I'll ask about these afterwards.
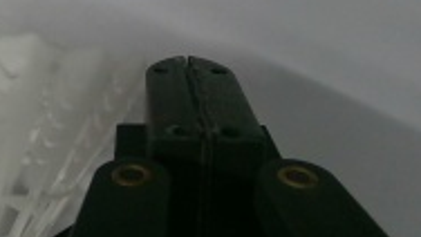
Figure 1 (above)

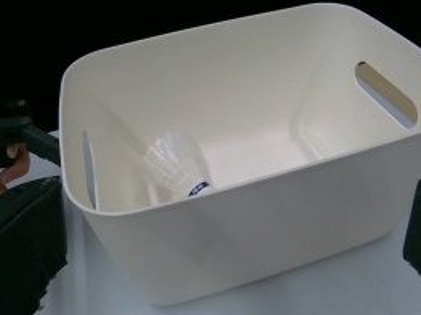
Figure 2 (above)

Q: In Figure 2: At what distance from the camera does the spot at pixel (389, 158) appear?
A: 211 mm
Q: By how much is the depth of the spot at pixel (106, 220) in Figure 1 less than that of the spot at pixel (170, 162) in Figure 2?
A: 285 mm
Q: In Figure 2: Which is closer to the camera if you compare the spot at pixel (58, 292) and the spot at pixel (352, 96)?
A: the spot at pixel (58, 292)
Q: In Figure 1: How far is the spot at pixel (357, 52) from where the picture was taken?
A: 128 mm
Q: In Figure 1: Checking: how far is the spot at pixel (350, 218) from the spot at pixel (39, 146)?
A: 85 mm
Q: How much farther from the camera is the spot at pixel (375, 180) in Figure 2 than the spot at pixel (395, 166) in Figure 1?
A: 102 mm
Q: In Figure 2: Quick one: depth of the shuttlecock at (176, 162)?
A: 345 mm
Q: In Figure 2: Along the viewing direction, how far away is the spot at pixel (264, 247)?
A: 242 mm
